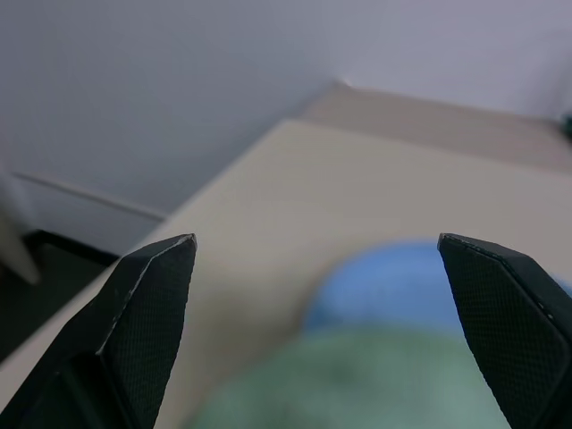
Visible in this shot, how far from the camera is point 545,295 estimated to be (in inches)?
2.57

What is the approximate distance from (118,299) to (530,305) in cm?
7.7

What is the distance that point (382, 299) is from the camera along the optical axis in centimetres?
22.1

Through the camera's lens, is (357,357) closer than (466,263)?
No

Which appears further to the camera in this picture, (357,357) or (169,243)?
(357,357)

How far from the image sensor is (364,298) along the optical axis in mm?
217

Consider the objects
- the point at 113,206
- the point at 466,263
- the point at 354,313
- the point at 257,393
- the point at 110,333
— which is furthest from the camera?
the point at 113,206

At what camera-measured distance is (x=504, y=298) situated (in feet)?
0.239

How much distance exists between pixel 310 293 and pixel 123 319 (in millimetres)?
179

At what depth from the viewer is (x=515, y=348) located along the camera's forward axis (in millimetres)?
69

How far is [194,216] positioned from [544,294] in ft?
0.860

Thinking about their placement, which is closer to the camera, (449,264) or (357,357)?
(449,264)

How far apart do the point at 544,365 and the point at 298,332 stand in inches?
6.22

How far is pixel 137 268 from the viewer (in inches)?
2.87

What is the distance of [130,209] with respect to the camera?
3.117 ft

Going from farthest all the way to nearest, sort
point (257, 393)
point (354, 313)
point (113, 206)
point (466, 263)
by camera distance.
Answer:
point (113, 206) > point (354, 313) > point (257, 393) > point (466, 263)

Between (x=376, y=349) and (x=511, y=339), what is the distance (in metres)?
0.087

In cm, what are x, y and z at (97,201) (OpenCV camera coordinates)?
(-52.2, -4.2, 97.0)

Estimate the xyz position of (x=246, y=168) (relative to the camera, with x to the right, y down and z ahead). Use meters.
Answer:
(-0.042, -0.051, 0.373)

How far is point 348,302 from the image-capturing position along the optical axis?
21.2 cm

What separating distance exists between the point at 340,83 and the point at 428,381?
574mm

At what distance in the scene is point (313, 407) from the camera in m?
0.131

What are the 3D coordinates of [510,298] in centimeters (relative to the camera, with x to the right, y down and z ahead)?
(4.6, 1.7, 7.1)
